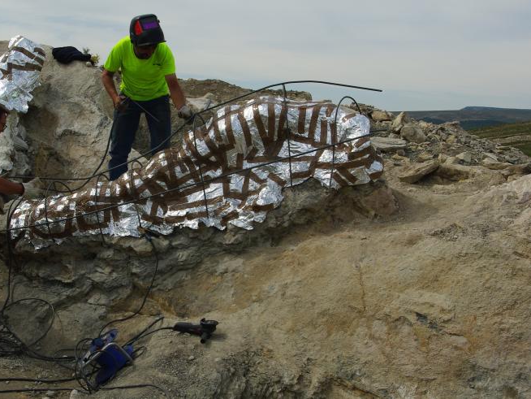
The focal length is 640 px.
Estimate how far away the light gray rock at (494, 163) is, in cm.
562.9
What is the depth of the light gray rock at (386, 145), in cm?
662.1
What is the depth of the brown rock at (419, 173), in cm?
544.9
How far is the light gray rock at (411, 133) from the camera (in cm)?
712.5
